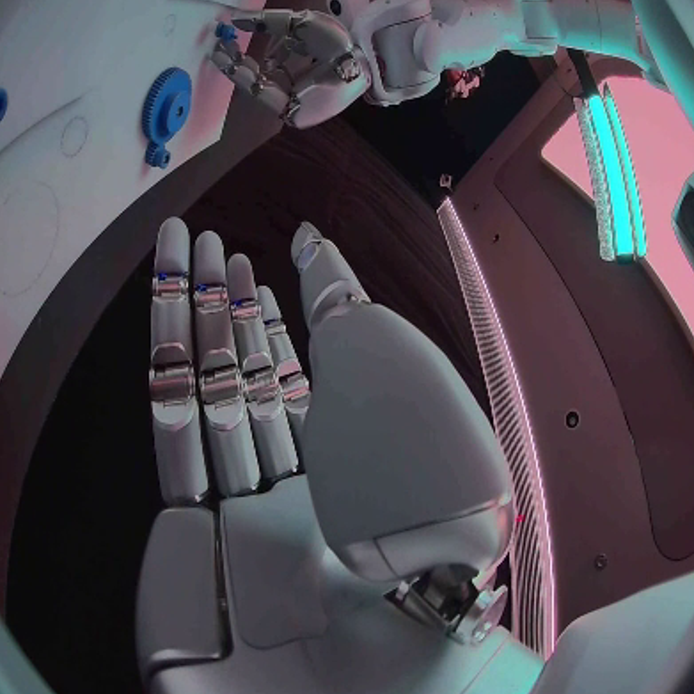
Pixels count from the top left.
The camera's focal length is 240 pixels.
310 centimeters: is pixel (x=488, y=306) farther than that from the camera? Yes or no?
no
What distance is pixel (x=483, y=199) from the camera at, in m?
Its depth is about 2.204 meters.
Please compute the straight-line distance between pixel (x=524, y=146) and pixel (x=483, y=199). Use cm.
~72.1 centimeters
